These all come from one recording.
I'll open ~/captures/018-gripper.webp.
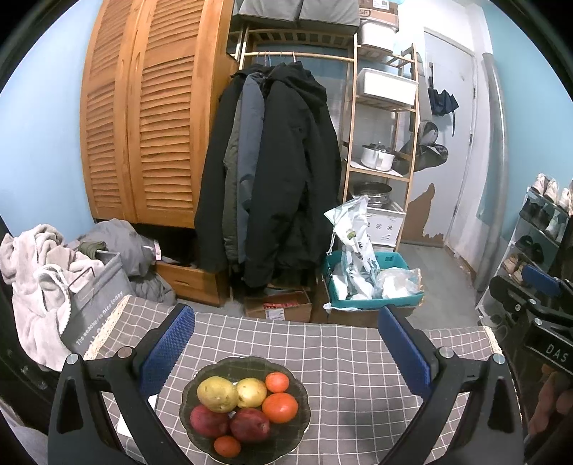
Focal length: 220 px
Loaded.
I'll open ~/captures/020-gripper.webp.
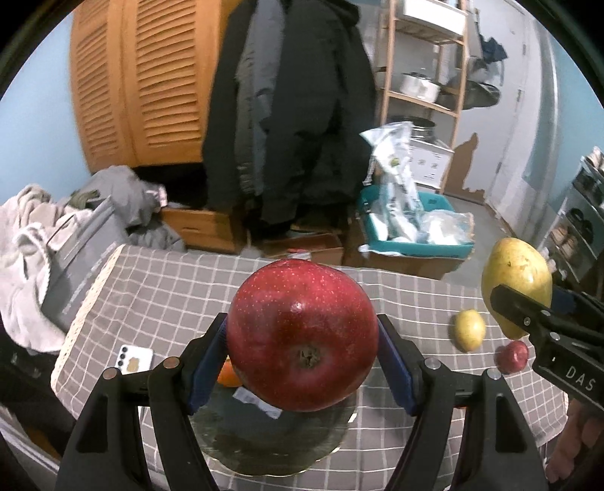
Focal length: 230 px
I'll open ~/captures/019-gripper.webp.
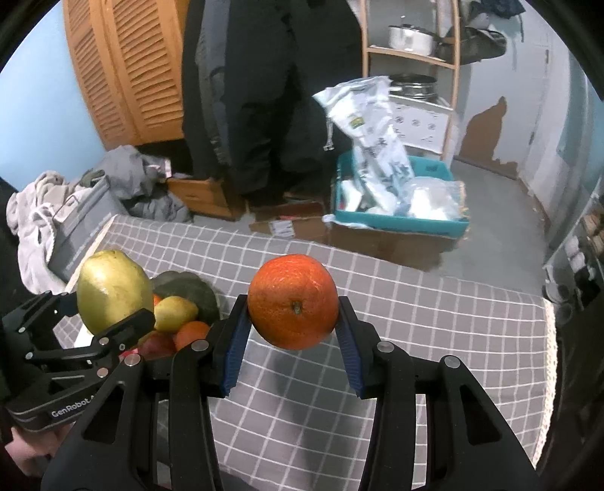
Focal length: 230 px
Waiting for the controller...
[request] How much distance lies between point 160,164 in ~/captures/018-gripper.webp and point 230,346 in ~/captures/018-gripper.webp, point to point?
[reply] I get 68.0 cm.
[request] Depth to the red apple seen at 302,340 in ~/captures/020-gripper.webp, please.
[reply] About 7.3 cm.
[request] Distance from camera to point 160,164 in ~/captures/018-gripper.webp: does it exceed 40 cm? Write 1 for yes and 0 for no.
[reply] 1
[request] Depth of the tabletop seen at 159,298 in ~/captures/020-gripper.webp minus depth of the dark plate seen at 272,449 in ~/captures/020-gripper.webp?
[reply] 16.4 cm, approximately.
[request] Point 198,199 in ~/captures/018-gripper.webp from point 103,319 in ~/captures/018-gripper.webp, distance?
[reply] Approximately 52.9 cm.
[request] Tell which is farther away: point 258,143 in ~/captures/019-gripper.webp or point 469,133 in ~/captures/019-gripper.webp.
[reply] My answer is point 469,133 in ~/captures/019-gripper.webp.
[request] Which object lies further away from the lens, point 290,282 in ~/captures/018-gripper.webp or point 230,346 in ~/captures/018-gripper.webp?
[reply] Point 290,282 in ~/captures/018-gripper.webp sits farther back.
